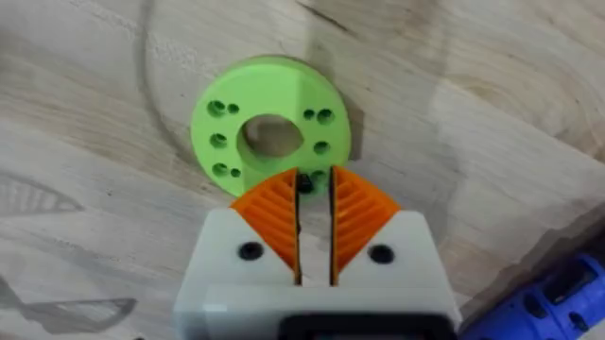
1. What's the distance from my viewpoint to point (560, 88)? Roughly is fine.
19 cm
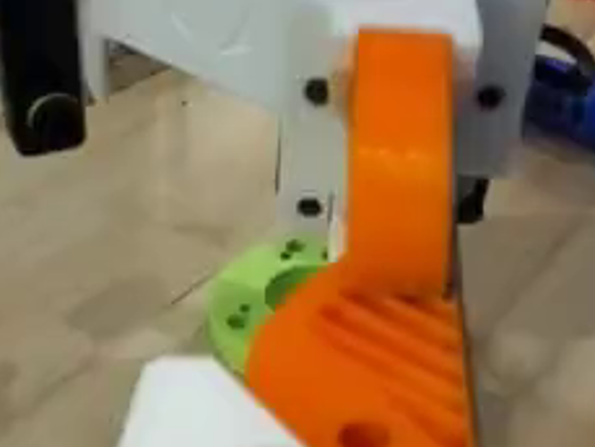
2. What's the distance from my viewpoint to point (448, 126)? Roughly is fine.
18 cm
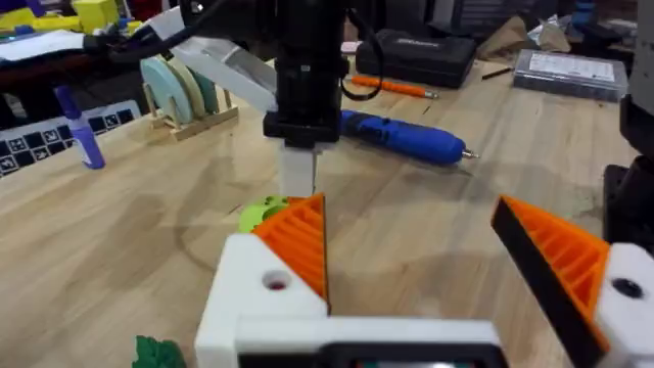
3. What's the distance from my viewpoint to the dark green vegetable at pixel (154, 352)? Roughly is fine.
28 cm
